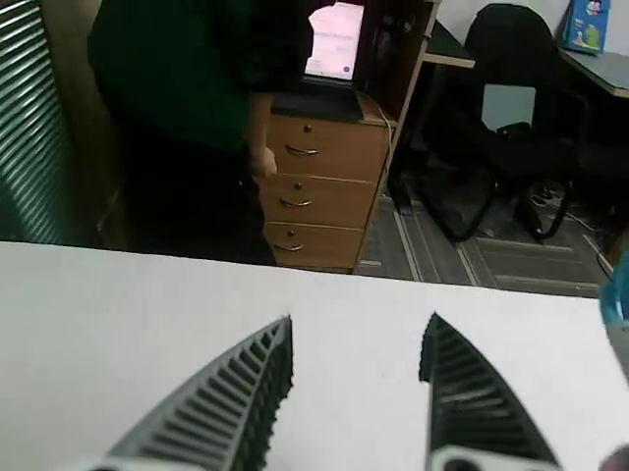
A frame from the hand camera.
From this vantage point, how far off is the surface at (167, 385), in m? 0.416m
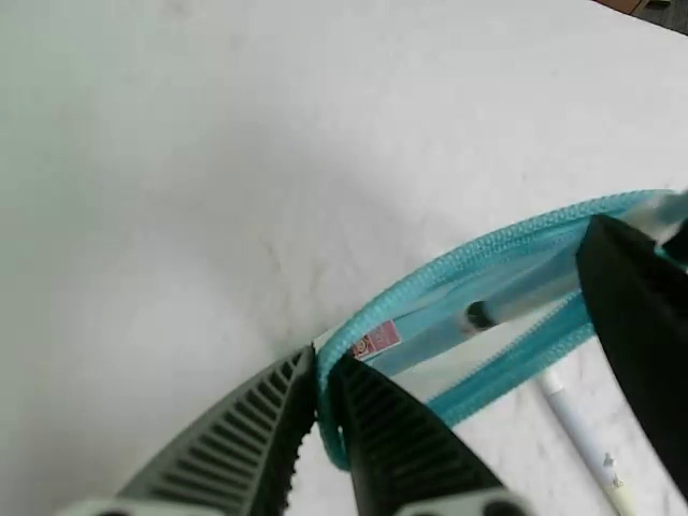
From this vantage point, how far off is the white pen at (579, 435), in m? 0.308m
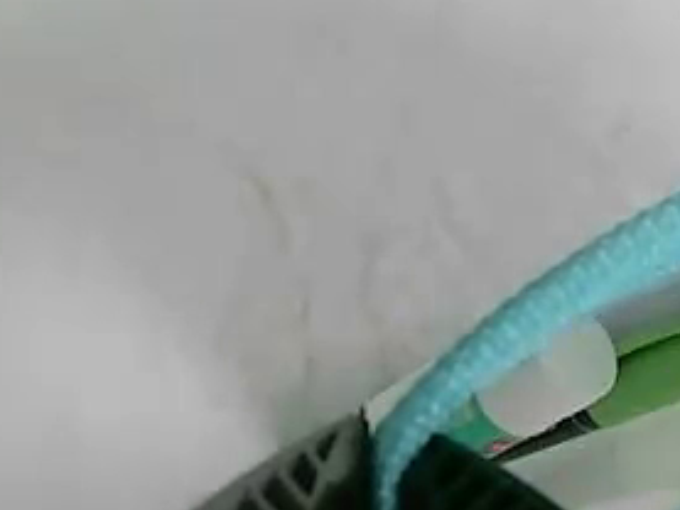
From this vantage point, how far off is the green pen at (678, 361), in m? 0.207m
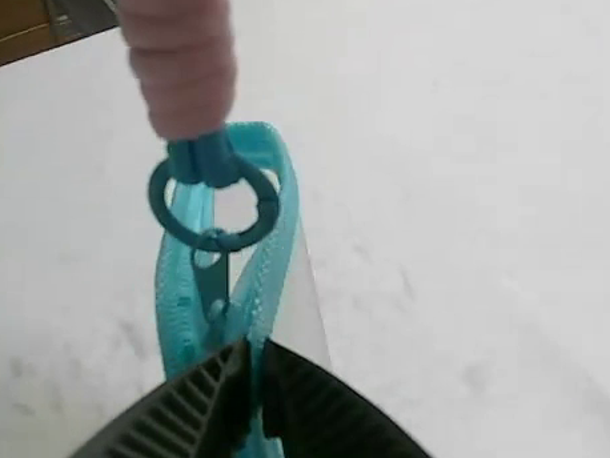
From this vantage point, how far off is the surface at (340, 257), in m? 0.404m
